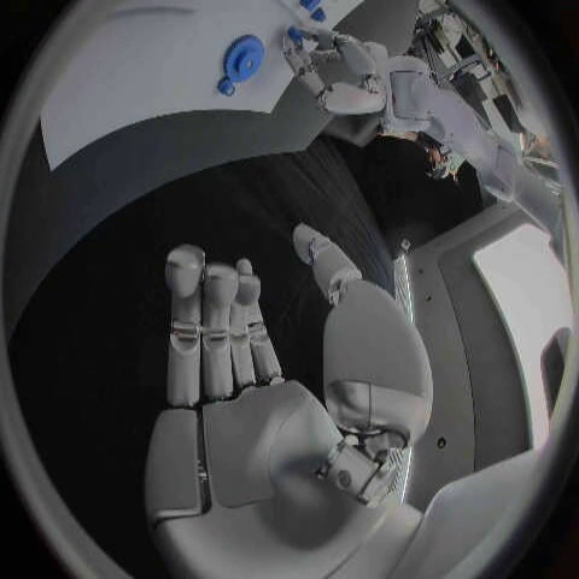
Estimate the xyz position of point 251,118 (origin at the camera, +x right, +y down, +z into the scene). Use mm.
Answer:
(-71, -288, 269)

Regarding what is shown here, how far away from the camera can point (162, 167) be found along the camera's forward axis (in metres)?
0.193

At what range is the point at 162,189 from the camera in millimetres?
228

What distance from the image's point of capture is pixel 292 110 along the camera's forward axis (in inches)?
13.22

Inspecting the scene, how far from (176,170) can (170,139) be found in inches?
2.74

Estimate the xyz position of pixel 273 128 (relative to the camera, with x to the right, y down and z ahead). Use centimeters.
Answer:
(-3.2, -34.6, 35.8)

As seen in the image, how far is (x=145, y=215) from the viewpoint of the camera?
20.4 cm

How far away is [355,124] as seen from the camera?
3.163ft

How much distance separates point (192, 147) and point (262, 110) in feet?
0.520

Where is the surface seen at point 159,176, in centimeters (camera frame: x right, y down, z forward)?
(-21.5, -15.3, 20.4)

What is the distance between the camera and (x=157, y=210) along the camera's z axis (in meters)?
0.223

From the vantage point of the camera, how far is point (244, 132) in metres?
0.292

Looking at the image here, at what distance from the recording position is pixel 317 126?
53.3 centimetres

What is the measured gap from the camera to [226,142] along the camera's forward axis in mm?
279
